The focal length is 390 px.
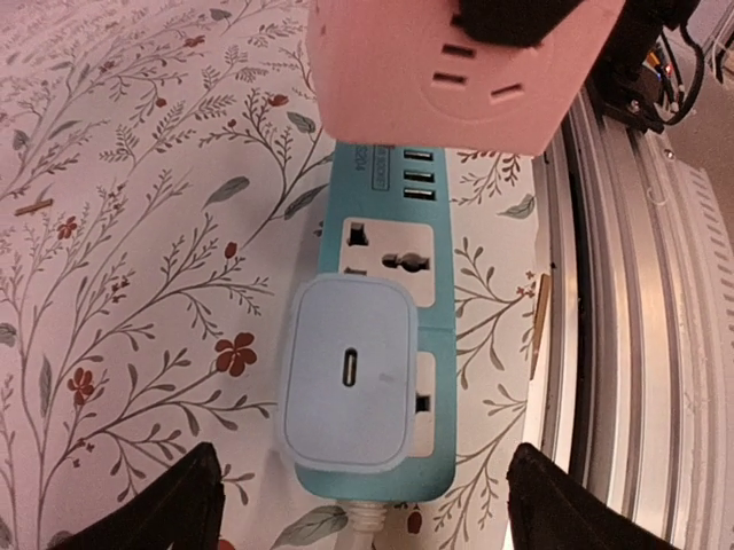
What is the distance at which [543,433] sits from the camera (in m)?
0.16

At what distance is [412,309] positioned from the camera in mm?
84

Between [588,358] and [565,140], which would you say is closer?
[588,358]

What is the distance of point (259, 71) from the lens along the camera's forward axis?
23.4 cm

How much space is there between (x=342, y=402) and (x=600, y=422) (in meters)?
0.14

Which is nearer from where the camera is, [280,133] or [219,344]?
[219,344]

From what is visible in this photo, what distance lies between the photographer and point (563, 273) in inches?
7.78

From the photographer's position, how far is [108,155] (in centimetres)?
19.3

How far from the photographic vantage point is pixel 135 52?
0.809 feet

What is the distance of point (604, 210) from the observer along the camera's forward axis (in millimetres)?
200

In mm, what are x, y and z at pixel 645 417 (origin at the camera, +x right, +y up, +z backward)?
(134, -71, -144)

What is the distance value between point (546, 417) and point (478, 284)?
0.234 ft

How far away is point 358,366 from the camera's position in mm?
77

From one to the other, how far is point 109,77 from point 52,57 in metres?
0.12

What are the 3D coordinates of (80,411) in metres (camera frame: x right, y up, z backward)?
(-0.120, -0.061, -0.128)

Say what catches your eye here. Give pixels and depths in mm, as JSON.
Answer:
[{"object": "power strip", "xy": [390, 229], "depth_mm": 144}]

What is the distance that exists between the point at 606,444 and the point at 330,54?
184 mm

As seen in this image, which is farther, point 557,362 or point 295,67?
point 295,67
